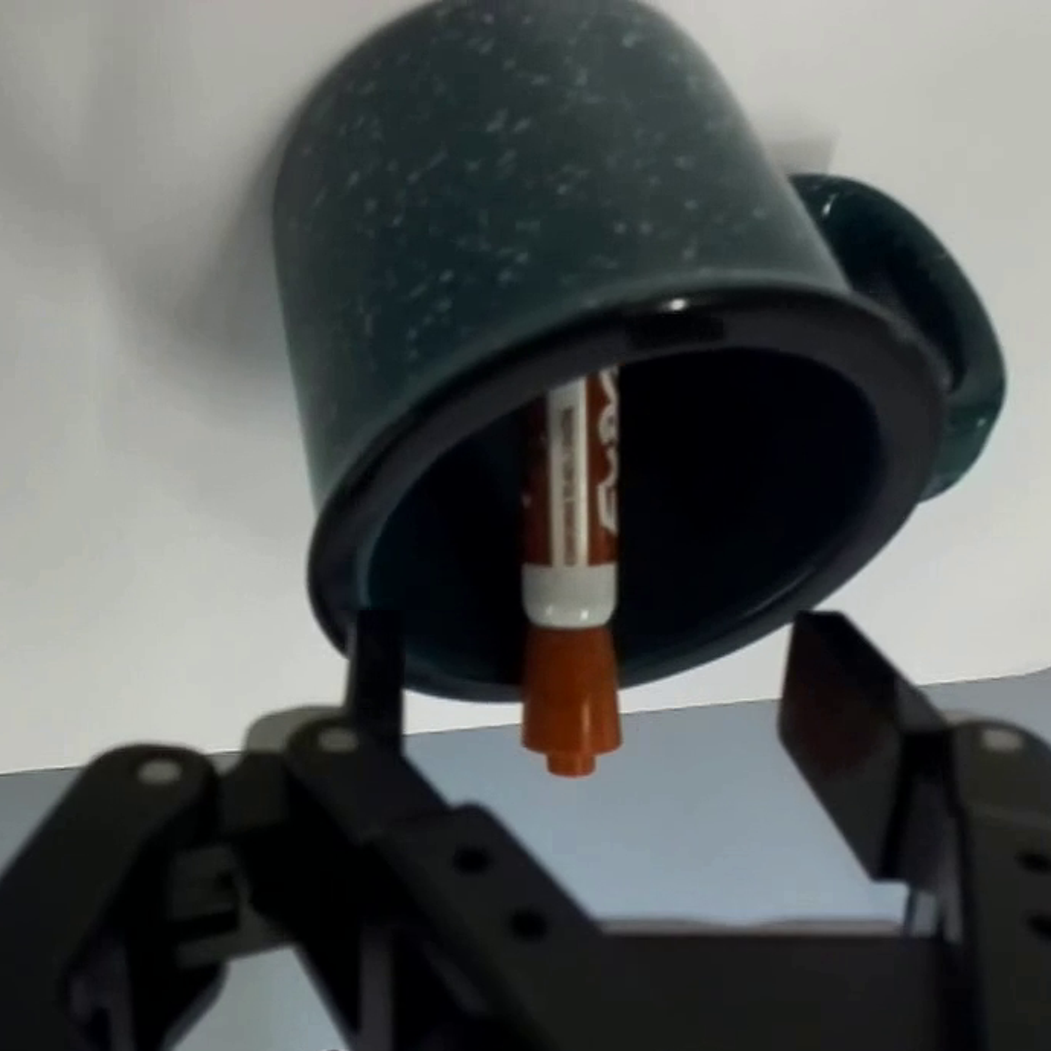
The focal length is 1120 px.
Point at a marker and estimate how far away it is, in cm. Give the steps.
Position in the image: (574, 414)
Edge pixels: (522, 572), (615, 572)
Size in pixels = 615 - 522 = 93 px
Real size ≈ 1.6 cm
Depth = focal length · real size / size in pixels = 1120 · 1.6 / 93 = 19.3 cm
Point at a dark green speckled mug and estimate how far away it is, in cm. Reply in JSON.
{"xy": [546, 226], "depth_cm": 15.5}
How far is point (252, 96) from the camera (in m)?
0.205
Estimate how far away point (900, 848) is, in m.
0.133
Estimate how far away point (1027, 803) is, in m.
0.109
